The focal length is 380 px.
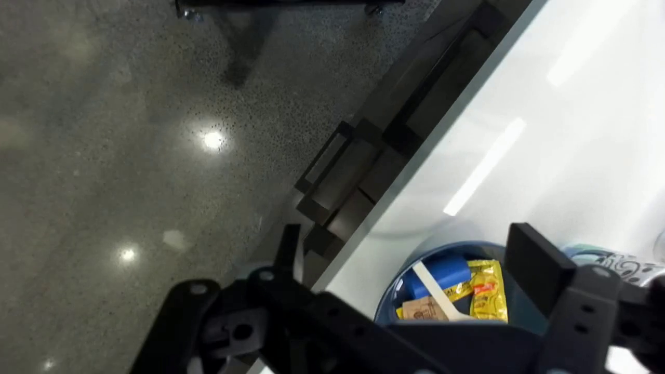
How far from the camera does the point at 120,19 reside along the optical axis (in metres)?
1.111

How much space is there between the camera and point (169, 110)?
1.166m

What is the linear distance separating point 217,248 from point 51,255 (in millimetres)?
514

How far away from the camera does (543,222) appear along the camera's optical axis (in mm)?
404

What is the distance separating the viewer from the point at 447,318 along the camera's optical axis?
14.26 inches

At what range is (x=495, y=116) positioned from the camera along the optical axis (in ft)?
1.238

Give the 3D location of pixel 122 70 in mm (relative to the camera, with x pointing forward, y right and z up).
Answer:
(1135, -627, 352)

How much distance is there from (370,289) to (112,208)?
108.1 centimetres

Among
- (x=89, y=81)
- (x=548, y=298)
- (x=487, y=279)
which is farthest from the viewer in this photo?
(x=89, y=81)

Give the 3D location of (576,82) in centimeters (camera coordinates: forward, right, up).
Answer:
(37.9, 24.1, 10.6)

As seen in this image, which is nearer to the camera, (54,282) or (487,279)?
(487,279)

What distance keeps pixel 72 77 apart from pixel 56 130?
16.7 cm

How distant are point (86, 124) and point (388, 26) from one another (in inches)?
38.23

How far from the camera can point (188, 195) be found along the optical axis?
1.208 metres

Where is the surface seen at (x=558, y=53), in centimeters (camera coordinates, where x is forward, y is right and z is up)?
(37.2, 21.9, 13.2)

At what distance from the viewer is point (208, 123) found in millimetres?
1183

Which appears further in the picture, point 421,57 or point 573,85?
point 421,57

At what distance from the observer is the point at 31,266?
120.4 centimetres

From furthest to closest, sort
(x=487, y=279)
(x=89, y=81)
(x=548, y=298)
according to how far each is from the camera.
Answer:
(x=89, y=81), (x=487, y=279), (x=548, y=298)

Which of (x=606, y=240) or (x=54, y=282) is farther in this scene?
(x=54, y=282)

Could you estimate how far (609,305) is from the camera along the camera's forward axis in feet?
0.304

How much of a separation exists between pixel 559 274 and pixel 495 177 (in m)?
0.283

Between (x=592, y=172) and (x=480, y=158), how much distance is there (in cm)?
12.5
